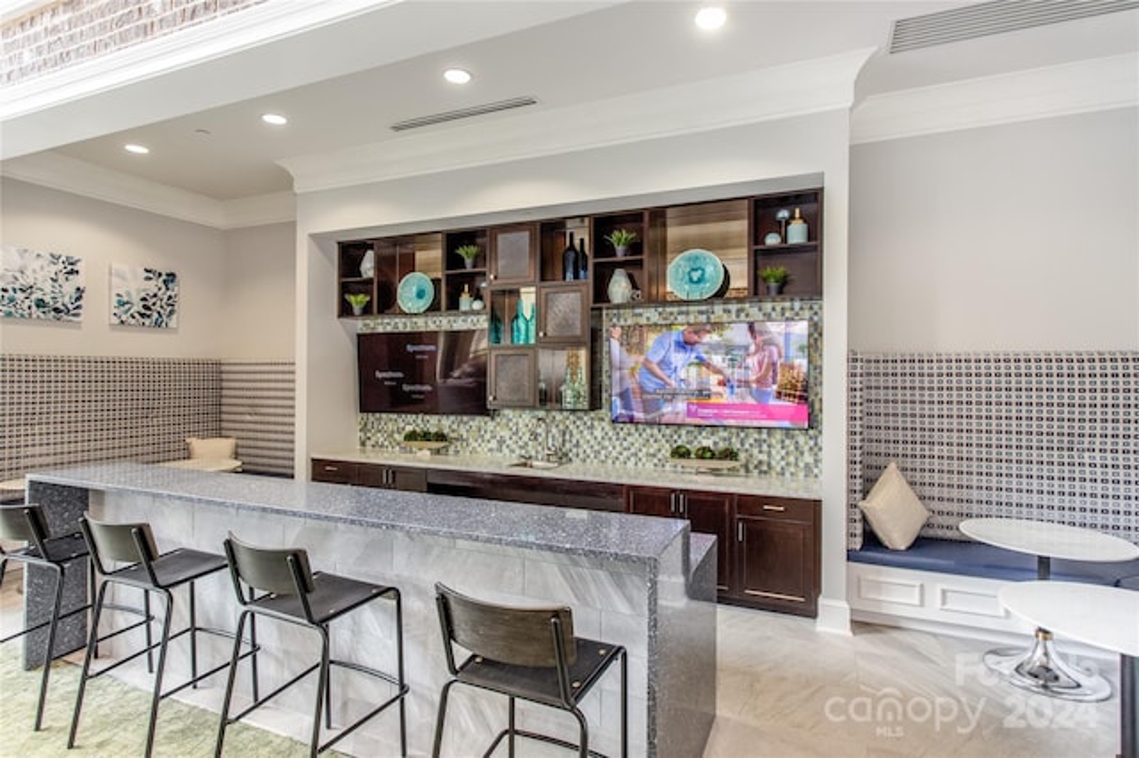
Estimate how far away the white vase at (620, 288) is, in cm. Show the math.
Opposite edges: (620, 267), (620, 303)
Physical size ≈ 25.1 cm
Size in pixels = 303 − 267 = 36 px
Focal length ≈ 600 px
Depth = focal length × physical size / size in pixels = 600 × 25.1 / 36 = 418.3 cm
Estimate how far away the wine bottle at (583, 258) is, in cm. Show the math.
Opposite edges: (583, 237), (583, 279)
Physical size ≈ 30.1 cm
Size in pixels = 279 − 237 = 42 px
Depth = focal length × physical size / size in pixels = 600 × 30.1 / 42 = 430.0 cm
